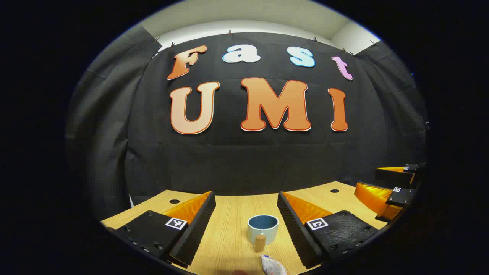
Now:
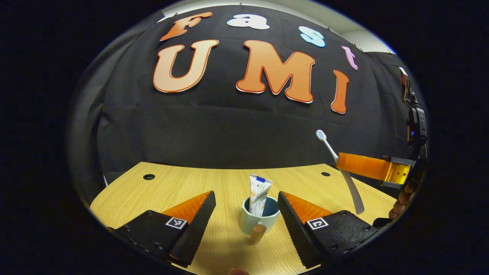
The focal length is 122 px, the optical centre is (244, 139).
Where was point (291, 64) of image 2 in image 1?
[285, 96]
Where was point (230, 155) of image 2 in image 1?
[244, 184]
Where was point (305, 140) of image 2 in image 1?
[310, 164]
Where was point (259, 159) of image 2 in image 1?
[269, 185]
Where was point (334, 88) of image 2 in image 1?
[331, 107]
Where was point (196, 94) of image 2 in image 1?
[210, 135]
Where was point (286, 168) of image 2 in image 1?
[296, 191]
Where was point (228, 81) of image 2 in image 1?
[234, 123]
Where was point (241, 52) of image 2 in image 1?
[240, 92]
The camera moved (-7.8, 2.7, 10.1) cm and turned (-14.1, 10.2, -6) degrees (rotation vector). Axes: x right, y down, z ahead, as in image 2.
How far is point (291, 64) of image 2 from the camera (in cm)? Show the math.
Match in image 1: (285, 96)
Lens distortion: too large to triangulate
Estimated depth ≈ 49.6 cm
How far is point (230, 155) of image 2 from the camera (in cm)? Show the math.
Match in image 1: (244, 184)
Lens distortion: too large to triangulate
Estimated depth ≈ 59.7 cm
